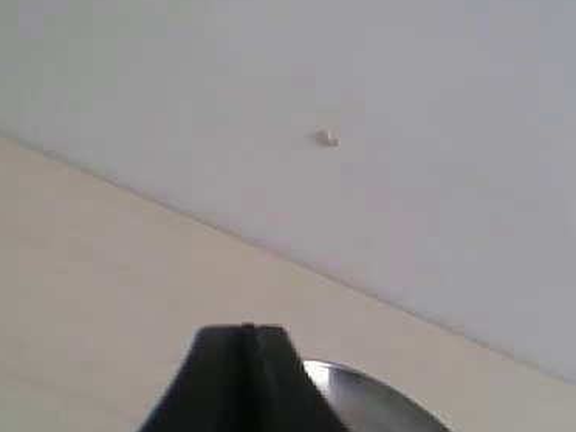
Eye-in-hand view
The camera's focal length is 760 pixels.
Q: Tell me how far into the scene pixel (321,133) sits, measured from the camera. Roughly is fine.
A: 670 mm
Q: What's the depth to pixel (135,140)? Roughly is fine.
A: 662 mm
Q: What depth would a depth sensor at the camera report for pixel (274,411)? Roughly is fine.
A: 91 mm
